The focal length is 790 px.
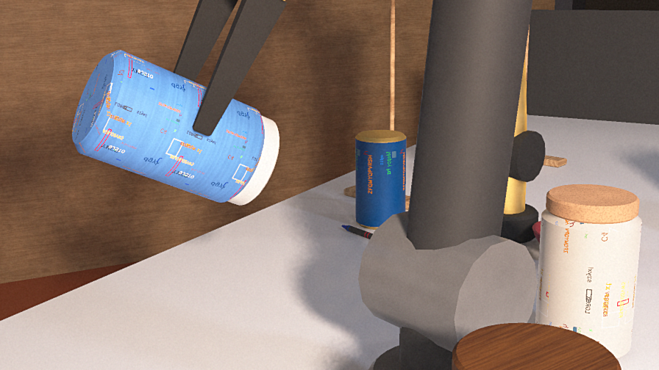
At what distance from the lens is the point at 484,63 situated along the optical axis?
1.679ft

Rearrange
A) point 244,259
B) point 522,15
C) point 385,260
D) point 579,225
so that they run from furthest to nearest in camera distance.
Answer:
1. point 244,259
2. point 579,225
3. point 385,260
4. point 522,15

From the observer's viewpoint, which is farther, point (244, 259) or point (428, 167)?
point (244, 259)

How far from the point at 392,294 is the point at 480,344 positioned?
15.9 centimetres

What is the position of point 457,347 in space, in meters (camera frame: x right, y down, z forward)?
(0.064, 0.081, 0.394)

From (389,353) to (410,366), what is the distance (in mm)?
51

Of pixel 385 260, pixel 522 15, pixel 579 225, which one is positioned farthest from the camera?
pixel 579 225

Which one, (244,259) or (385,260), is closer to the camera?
(385,260)

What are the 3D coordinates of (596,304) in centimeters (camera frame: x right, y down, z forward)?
(21.9, 9.8, 64.8)

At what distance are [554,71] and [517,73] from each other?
1355 millimetres

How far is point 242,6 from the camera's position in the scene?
0.581m

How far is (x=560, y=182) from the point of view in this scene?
4.115ft

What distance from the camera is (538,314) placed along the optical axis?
69.3 centimetres

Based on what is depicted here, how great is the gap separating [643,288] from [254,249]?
442 mm

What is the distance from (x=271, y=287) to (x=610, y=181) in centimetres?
66.2

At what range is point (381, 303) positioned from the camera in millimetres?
567

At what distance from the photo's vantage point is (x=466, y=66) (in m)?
0.514

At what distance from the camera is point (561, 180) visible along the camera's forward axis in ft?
4.159

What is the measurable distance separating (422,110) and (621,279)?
0.240m

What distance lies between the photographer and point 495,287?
530 millimetres

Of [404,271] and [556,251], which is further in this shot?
[556,251]

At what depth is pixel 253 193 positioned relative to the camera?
2.141ft

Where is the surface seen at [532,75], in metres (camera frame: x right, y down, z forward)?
(0.471, -0.255, 1.838)
